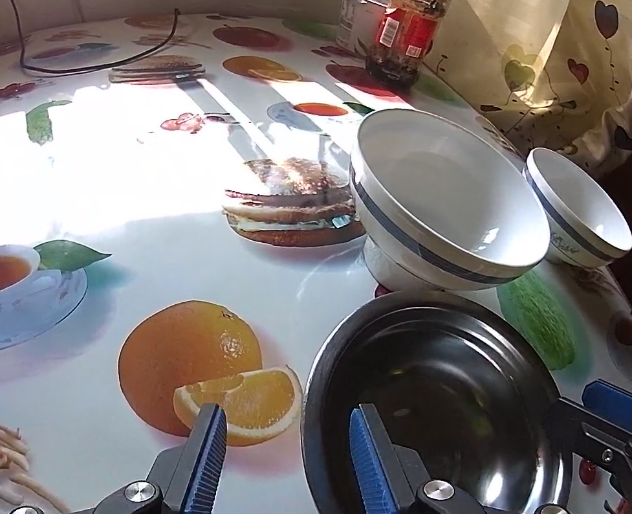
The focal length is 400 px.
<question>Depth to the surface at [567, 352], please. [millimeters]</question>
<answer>Estimated at 234 millimetres.</answer>
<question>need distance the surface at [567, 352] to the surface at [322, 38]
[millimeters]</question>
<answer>Somewhere around 489 millimetres.</answer>
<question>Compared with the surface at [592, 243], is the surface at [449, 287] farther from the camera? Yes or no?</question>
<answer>no</answer>
